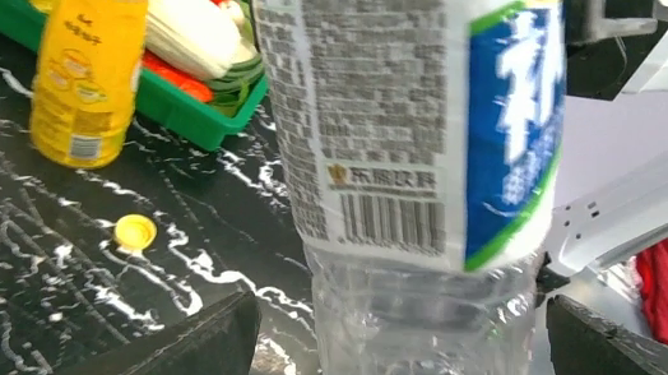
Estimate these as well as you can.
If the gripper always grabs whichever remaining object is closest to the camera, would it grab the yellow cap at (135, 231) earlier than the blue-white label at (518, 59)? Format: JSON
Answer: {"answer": "no"}
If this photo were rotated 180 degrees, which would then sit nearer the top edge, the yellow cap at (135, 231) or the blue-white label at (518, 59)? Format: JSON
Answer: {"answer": "the yellow cap"}
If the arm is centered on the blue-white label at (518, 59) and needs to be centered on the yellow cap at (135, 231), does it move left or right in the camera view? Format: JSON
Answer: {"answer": "left"}
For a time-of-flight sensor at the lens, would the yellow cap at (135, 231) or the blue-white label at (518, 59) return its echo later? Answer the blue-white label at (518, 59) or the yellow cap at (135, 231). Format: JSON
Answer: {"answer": "the yellow cap"}
